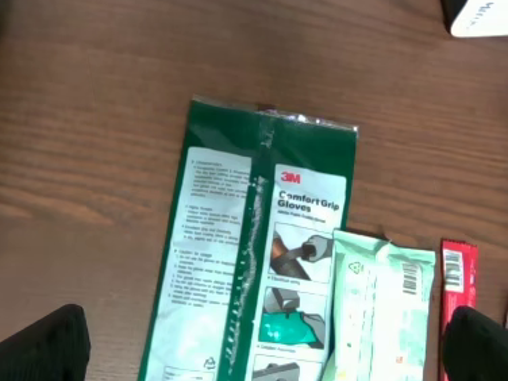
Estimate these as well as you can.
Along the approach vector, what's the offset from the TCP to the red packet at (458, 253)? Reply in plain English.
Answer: 221 millimeters more.
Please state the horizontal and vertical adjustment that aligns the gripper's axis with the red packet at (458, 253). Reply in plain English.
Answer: The gripper should go 159 millimeters to the right and 141 millimeters down.
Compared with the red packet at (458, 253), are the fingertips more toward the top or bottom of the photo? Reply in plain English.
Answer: The fingertips are nearer the bottom of the photo than the red packet at (458, 253).
